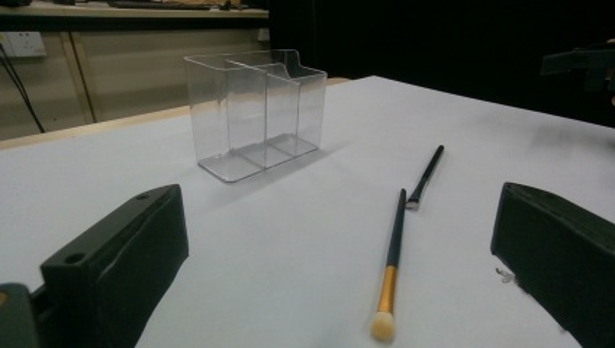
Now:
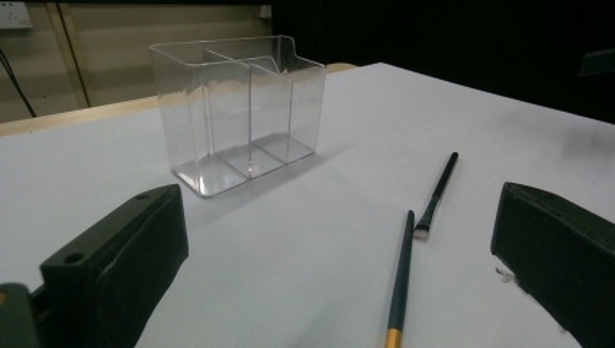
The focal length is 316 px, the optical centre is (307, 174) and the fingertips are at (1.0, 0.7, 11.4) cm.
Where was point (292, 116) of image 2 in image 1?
[299, 118]
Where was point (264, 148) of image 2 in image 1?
[276, 146]
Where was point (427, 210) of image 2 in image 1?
[417, 188]
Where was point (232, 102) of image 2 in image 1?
[251, 103]
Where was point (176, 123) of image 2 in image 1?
[203, 121]
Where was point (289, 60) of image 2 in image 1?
[294, 69]
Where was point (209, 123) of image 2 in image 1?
[231, 122]
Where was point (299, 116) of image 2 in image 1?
[305, 118]
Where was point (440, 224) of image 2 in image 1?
[428, 199]
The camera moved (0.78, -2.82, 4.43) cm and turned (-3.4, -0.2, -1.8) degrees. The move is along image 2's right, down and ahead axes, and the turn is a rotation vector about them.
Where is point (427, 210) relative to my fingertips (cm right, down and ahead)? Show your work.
Same point in image 1: (417, 188)
Lens distortion: small
Corrected for the turn = (417, 188) rotated by (3.4, 0.2, 1.8) degrees = (418, 173)
Parallax in y = 173 - 210 = -37 px
Pixels from centre = 173 - 174 = -1 px
Depth = (focal length * move down - pixels from centre * move ahead) / parallax = (316 * (-2.82) - (-1) * 4.43) / (-37) = (-891.12 - (-4.43)) / (-37) = -886.69 / (-37) = 24.0 cm
Right of the camera = (x - centre x) * depth / focal length = (427 - 307) * 24.0 / 316 = 9.1 cm
Down from the camera = (y - centre y) * depth / focal length = (210 - 174) * 24.0 / 316 = 2.7 cm
Offset = (right, down, depth) - fingertips = (9.1, 2.7, 24.0) - (1.0, 0.7, 11.4) = (8.1, 2.0, 12.6) cm
Between the fingers? no
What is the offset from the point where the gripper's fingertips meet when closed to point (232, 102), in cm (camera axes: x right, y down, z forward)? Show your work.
Same point in image 1: (251, 103)
Lens distortion: small
Corrected for the turn = (251, 103) rotated by (3.4, 0.2, 1.8) degrees = (254, 81)
Parallax in x = 254 - 232 = 22 px
Pixels from centre = 254 - 307 = -53 px
Depth = (focal length * move right - pixels from centre * move ahead) / parallax = (316 * 0.78 - (-53) * 4.43) / 22 = (246.48 - (-234.79)) / 22 = 481.27 / 22 = 21.9 cm
Right of the camera = (x - centre x) * depth / focal length = (232 - 307) * 21.9 / 316 = -5.2 cm
Down from the camera = (y - centre y) * depth / focal length = (102 - 174) * 21.9 / 316 = -5.0 cm
Offset = (right, down, depth) - fingertips = (-5.2, -5.0, 21.9) - (1.0, 0.7, 11.4) = (-6.2, -5.7, 10.5) cm
Between the fingers? no
